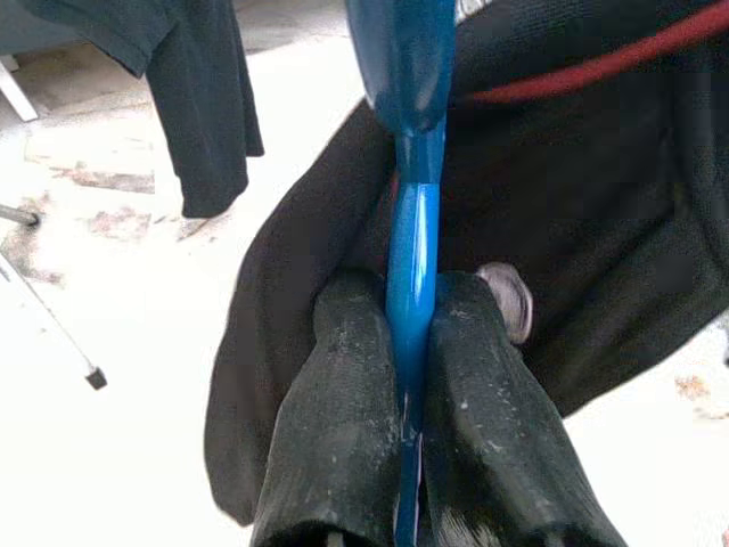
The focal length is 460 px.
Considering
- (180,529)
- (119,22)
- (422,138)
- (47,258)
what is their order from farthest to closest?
1. (47,258)
2. (180,529)
3. (119,22)
4. (422,138)

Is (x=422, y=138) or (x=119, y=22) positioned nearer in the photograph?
(x=422, y=138)

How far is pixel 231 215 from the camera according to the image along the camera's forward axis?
1027 mm

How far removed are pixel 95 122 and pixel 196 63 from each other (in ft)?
2.538

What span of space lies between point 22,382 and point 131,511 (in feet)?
1.023

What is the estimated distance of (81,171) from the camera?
1073mm

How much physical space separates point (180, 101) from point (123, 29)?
0.127m

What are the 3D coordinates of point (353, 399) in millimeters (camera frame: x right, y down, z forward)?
(-1, 16, 60)

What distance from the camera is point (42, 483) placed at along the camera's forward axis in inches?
28.26

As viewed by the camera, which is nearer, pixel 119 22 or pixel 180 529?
pixel 119 22

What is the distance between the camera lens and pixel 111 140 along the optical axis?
113.4cm

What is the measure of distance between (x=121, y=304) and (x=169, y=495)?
0.374 metres

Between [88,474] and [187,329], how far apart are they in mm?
278

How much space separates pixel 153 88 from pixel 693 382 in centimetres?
104.8

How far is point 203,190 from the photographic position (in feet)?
2.426

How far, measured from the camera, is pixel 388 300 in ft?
0.266

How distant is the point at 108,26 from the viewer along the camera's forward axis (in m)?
0.462

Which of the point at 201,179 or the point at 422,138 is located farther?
the point at 201,179

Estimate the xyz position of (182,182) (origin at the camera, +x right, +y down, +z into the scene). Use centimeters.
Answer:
(-28.6, -14.5, 71.6)

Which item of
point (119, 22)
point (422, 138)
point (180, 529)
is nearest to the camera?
point (422, 138)

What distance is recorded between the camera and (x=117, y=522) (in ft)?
2.285

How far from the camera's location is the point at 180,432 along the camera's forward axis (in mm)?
770

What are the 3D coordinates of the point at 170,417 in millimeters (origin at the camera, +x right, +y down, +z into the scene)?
(-334, 244, 781)
